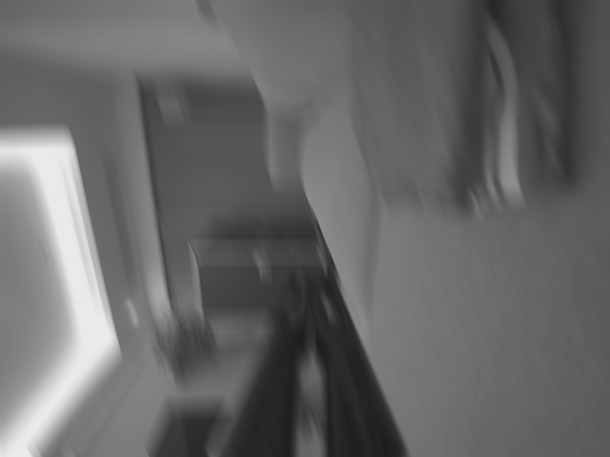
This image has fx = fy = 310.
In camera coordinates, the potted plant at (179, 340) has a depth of 10.6 ft.
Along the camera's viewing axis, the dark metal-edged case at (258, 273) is 9.2 ft out.
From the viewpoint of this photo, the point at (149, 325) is 13.4 ft away.
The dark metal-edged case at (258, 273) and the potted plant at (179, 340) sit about 4.2 ft from each other.
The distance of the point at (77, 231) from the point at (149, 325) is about 5.6 ft.
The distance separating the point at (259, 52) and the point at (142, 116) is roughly 10.2 ft.
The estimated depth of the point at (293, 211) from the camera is 12.4 ft.
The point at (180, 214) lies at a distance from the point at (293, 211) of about 4.4 ft.
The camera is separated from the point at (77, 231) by 9.6 ft.
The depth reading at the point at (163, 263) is 12.9 ft.
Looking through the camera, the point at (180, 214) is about 12.3 ft away.
